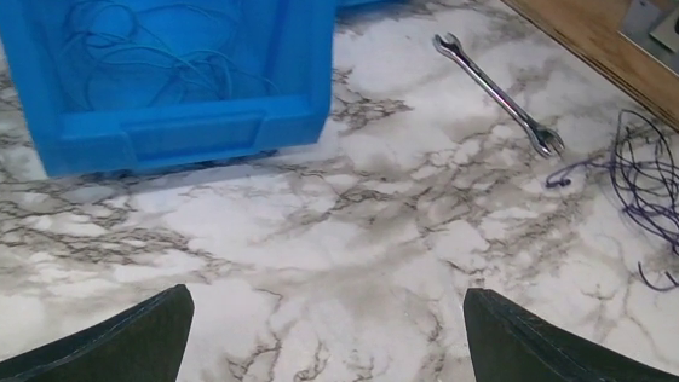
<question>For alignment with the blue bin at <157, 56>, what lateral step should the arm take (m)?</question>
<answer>0.123 m to the left</answer>
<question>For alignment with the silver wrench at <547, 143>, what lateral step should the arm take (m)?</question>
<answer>0.177 m to the right</answer>
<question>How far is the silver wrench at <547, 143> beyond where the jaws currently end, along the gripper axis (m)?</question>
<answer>0.247 m</answer>
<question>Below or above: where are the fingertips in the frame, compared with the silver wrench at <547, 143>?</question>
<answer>below</answer>
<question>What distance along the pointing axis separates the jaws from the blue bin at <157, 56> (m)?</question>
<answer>0.219 m</answer>
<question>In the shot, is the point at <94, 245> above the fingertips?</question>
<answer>yes</answer>
